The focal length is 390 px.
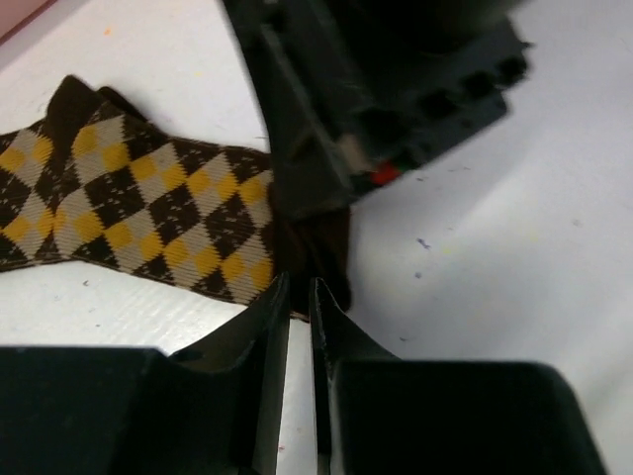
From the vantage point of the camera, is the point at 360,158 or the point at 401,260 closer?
the point at 360,158

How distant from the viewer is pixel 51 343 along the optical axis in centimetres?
19.2

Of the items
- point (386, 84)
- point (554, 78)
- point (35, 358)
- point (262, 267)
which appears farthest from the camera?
point (554, 78)

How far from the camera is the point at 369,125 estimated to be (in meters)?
0.087

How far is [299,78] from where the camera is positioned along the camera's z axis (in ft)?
0.332

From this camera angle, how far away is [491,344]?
6.98 inches

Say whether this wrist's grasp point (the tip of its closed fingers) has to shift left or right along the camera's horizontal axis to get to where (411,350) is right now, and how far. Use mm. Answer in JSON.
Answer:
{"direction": "right", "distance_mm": 51}

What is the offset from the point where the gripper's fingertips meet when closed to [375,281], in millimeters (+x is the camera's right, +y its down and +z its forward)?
(35, 2, 38)

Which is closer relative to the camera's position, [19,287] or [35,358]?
[35,358]

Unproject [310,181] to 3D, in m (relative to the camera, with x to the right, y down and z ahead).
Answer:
(-0.002, -0.021, 0.137)

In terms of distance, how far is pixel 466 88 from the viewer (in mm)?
105

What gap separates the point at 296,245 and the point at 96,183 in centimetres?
10.5

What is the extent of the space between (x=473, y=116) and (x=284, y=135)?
6.2cm

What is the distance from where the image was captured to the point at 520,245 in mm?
186

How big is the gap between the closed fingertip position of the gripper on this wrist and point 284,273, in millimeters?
14

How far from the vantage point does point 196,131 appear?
0.213m

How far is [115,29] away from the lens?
9.18 inches

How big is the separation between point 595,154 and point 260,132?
0.173 metres

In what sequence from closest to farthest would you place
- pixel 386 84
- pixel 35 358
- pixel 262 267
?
pixel 35 358 < pixel 386 84 < pixel 262 267

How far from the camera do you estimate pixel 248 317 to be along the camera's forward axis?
101mm

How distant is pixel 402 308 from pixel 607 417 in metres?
0.099

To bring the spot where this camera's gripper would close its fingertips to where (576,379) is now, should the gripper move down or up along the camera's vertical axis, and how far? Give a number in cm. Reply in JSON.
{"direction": "down", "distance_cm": 4.5}

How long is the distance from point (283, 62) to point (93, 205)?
13.7 centimetres

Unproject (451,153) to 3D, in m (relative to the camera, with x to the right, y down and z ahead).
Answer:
(0.071, -0.045, 0.200)

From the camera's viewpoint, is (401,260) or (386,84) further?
(401,260)

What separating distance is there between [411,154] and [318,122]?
2.6 cm

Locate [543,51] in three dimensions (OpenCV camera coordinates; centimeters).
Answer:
(12.5, -10.3, 20.9)
